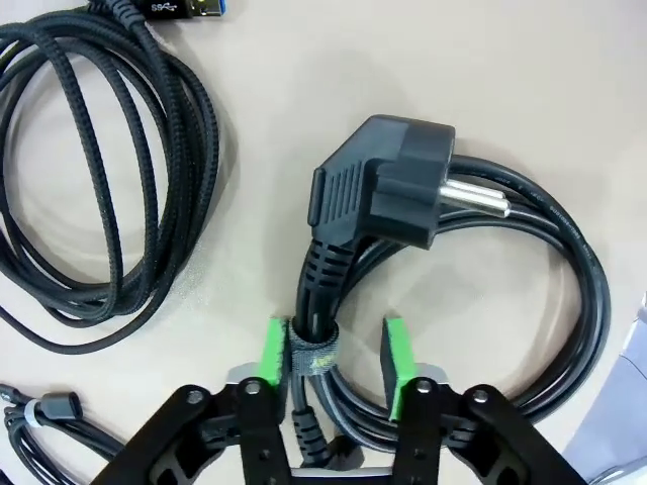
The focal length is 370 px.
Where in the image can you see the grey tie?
[314,355]

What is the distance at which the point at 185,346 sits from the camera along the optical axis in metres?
0.157

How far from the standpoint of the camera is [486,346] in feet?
0.499

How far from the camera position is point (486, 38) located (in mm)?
101

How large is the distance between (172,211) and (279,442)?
84mm

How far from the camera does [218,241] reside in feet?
0.442

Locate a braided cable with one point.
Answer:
[152, 152]

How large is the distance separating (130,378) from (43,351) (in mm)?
65

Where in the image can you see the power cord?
(593, 302)

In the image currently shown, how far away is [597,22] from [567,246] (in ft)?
0.307

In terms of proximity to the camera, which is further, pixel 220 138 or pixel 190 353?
pixel 190 353

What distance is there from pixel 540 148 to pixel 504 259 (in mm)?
46

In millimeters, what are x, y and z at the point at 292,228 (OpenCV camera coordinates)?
(-12, -8, 132)

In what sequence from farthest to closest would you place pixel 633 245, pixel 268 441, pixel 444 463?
pixel 444 463, pixel 633 245, pixel 268 441

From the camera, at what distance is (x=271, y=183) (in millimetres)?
125

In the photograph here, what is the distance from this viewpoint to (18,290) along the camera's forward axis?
0.150m

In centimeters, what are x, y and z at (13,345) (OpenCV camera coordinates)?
(-20.1, 6.0, 16.9)

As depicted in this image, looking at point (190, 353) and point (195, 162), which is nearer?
point (195, 162)

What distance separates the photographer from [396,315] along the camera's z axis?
0.478 ft

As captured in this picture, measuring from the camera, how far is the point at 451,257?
0.441ft
